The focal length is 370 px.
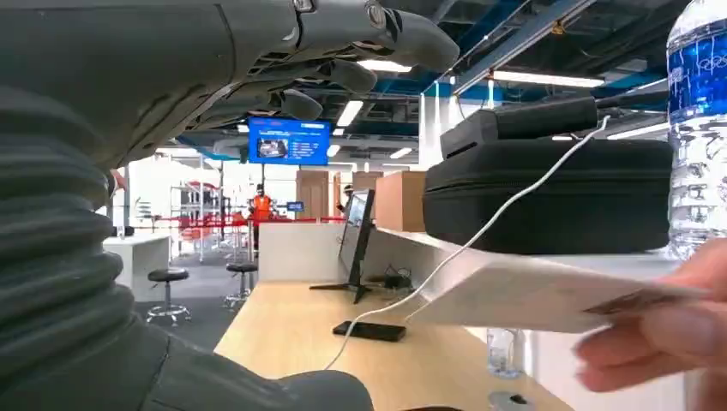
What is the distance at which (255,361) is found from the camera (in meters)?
0.69

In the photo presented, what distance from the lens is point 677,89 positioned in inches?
10.86

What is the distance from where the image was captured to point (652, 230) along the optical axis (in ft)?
1.10

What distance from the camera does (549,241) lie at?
339mm

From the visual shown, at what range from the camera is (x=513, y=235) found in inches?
13.60

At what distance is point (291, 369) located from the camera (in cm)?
66.1

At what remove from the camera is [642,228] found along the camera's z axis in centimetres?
33.4

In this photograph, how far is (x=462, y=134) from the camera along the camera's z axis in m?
0.45
